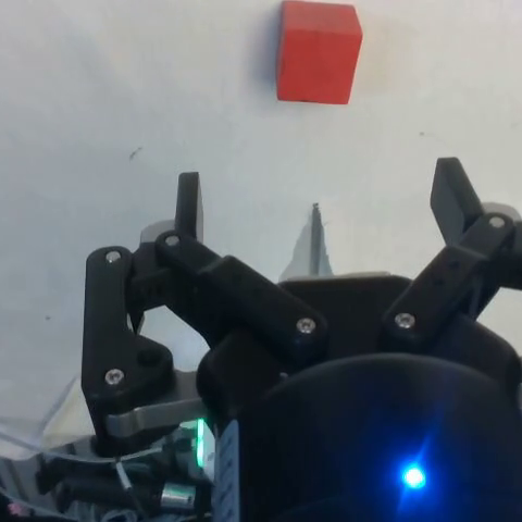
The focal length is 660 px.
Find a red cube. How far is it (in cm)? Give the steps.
Location: (319, 50)
Opposite edges: (277, 49), (358, 56)
Size in pixels = √((358 - 277)² + (56 - 49)²) = 81 px
Physical size ≈ 5.1 cm
Distance from the camera = focal length · physical size / size in pixels = 660 · 5.1 / 81 = 41.6 cm
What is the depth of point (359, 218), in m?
0.57
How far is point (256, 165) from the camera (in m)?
0.54
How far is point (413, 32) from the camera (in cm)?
46.5
